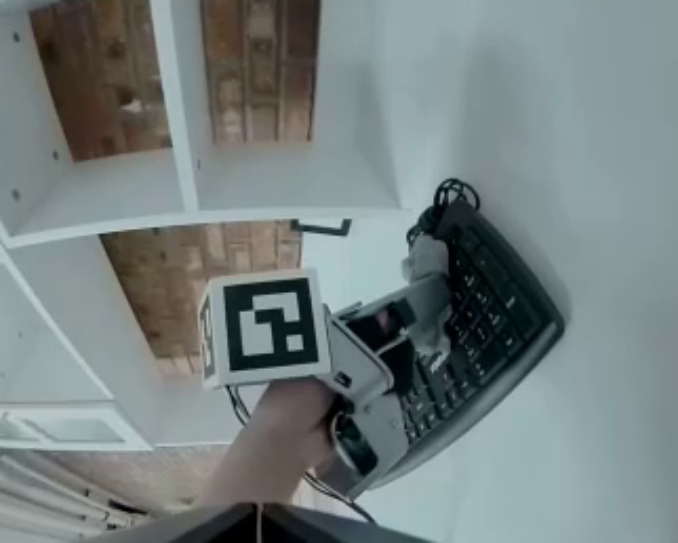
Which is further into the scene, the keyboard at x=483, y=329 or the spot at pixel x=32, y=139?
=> The spot at pixel x=32, y=139.
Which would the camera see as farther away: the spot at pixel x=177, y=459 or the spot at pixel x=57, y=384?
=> The spot at pixel x=177, y=459.
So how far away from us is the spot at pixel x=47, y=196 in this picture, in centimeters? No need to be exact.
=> 35cm.
